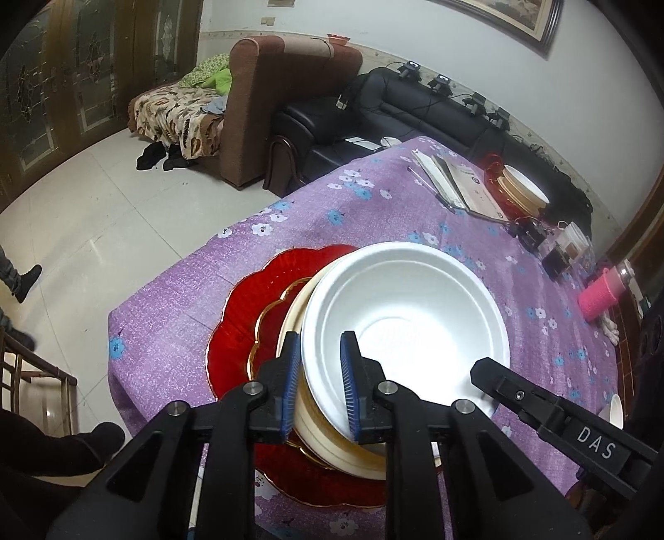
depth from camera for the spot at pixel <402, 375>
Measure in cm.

I'd say 14.6 cm.

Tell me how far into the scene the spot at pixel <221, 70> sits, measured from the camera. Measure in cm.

It's 155.4 cm away.

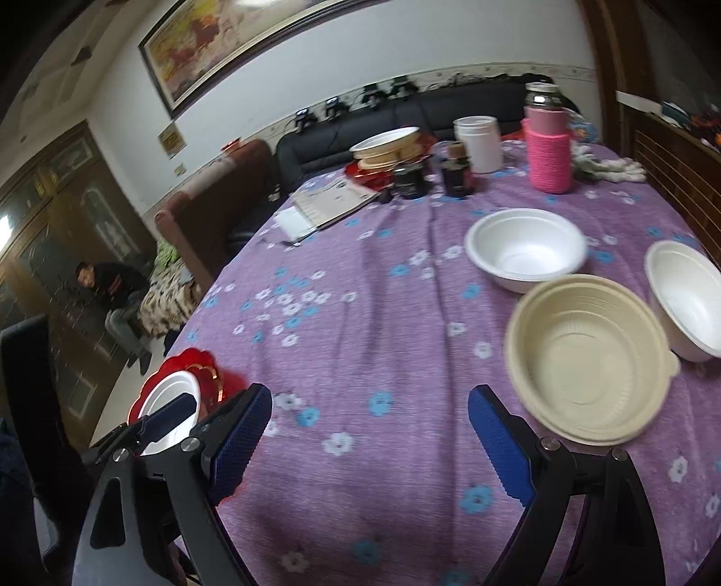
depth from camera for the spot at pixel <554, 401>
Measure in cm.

I'd say 17.8 cm.

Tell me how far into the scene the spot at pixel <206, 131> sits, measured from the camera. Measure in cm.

It's 161.7 cm away.

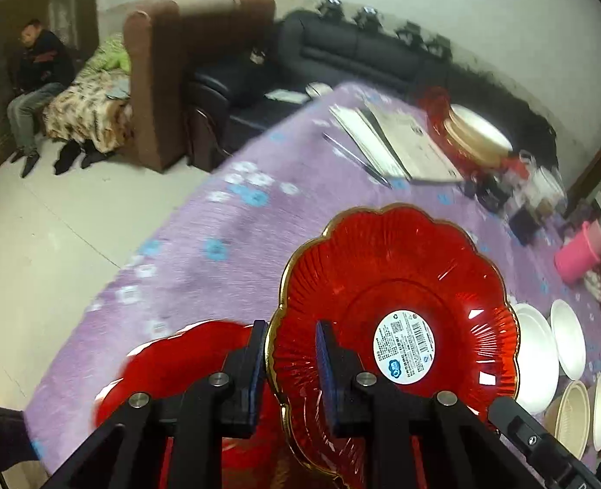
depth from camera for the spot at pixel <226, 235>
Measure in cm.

I'd say 25.2 cm.

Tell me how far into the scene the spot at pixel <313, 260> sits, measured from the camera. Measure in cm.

It's 13.6 cm away.

